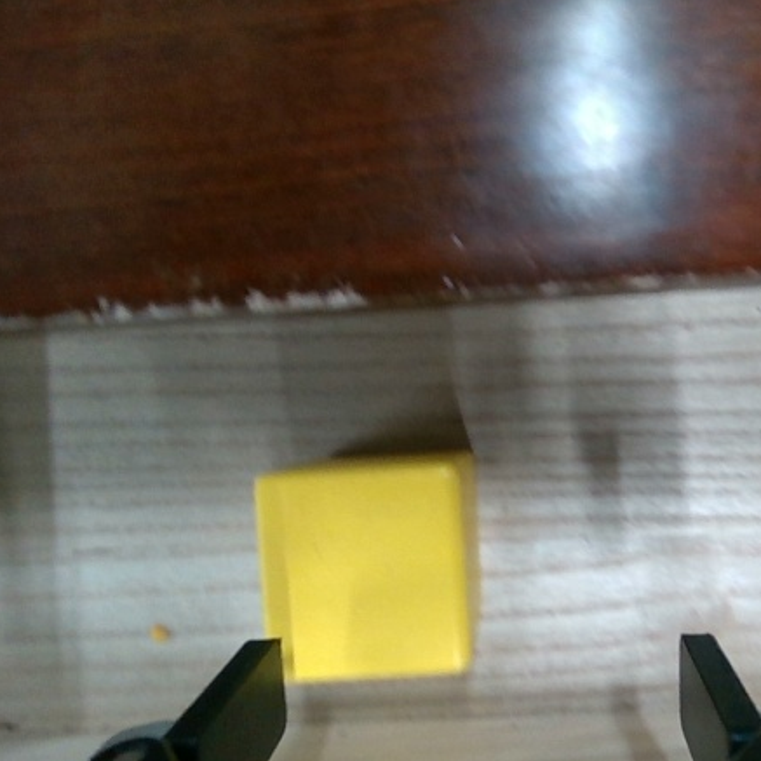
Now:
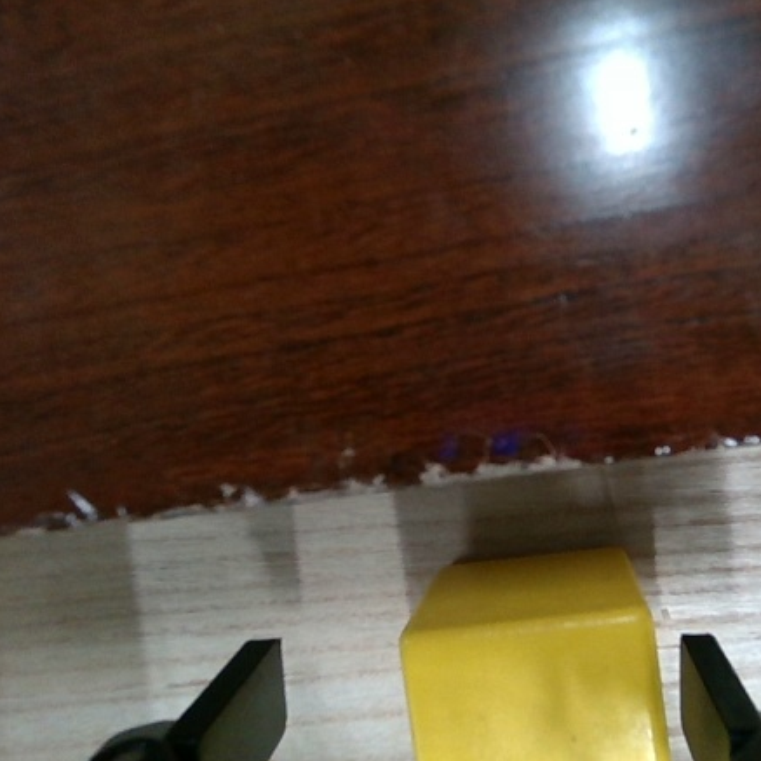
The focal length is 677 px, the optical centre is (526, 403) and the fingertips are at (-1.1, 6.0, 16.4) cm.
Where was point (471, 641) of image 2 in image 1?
[313, 485]
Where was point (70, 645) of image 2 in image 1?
out of view
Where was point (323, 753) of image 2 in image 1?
[206, 619]
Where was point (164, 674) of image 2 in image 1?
[70, 540]
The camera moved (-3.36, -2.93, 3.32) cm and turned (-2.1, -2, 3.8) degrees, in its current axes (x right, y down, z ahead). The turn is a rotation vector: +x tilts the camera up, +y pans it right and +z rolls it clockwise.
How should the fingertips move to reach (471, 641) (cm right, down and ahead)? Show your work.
Match in image 1: (313, 485)
Lens distortion: small
With the camera's turn undone = (313, 485) rotated by (2.1, 2, -3.8) degrees = (344, 472)
Shift in y = 472 - 641 = -169 px
Pixels from centre = 472 - 403 = 69 px
Depth = (focal length * move down - pixels from centre * move ahead) / shift = (677 * (-2.93) - 69 * 3.32) / (-169) = (-1983.61 - 229.08) / (-169) = -2212.69 / (-169) = 13.1 cm
Right of the camera = (x - centre x) * depth / focal length = (471 - 526) * 13.1 / 677 = -1.1 cm
Down from the camera = (y - centre y) * depth / focal length = (641 - 403) * 13.1 / 677 = 4.6 cm
From the fingertips = (right, down, depth) - fingertips = (-1.1, 4.6, 13.1) - (-1.1, 6.0, 16.4) = (0.0, -1.4, -3.3) cm
Between the fingers? maybe
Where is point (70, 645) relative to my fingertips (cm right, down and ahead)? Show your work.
Match in image 1: out of view, so can't triangulate
Depth: about 18.3 cm
Right of the camera: about -12.5 cm
Down from the camera: about 6.6 cm
From the fingertips = (right, down, depth) - fingertips = (-12.5, 6.6, 18.3) - (-1.1, 6.0, 16.4) = (-11.4, 0.6, 1.9) cm
Between the fingers? no
